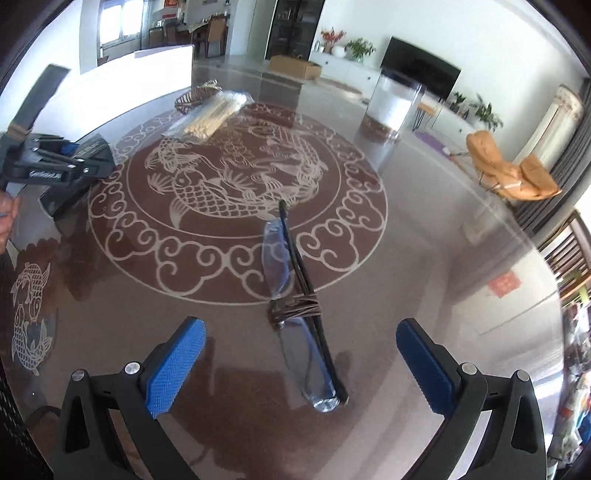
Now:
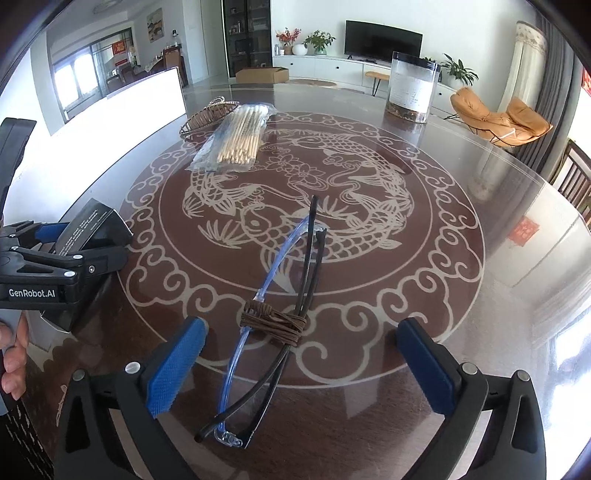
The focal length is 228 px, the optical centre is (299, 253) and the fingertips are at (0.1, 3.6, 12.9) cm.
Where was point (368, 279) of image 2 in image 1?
[232, 235]
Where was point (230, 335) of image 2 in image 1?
[131, 244]
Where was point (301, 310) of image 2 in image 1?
[176, 240]
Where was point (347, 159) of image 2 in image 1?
[282, 150]
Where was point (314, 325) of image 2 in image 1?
[178, 252]
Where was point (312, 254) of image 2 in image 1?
[203, 208]
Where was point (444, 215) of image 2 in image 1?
[343, 211]
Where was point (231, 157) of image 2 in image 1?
[194, 131]
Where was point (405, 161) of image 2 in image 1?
[337, 162]
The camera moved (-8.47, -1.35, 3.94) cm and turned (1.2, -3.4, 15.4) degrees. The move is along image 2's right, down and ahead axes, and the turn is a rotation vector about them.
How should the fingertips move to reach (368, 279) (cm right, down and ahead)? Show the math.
Same point in image 1: (232, 235)
Lens distortion: small
Without the rotation = (232, 235) rotated by (-1.2, 3.4, -15.4) degrees = (245, 256)
Shift in x = 245 - 368 = -123 px
Pixels from centre = 245 - 299 = -54 px
Depth = (focal length · move right - pixels from centre · move ahead) / shift = (228 · (-8.47) - (-54) · 3.94) / (-123) = (-1931.16 - (-212.76)) / (-123) = -1718.4 / (-123) = 14.0 cm
Right of the camera ≈ 4.4 cm
Down from the camera ≈ 1.7 cm
Offset = (right, down, depth) - fingertips = (4.4, 1.7, 14.0) - (0.1, 3.6, 12.9) = (4.3, -1.9, 1.1) cm
If I closed now, would that point be between the fingertips? no
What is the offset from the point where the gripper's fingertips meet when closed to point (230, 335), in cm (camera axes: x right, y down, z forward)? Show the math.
Same point in image 1: (131, 244)
Lens distortion: too large to triangulate
Depth ≈ 11.2 cm
Right of the camera ≈ -3.7 cm
Down from the camera ≈ 4.4 cm
Offset = (right, down, depth) - fingertips = (-3.7, 4.4, 11.2) - (0.1, 3.6, 12.9) = (-3.8, 0.8, -1.7) cm
If I closed now, would that point be between the fingertips? maybe
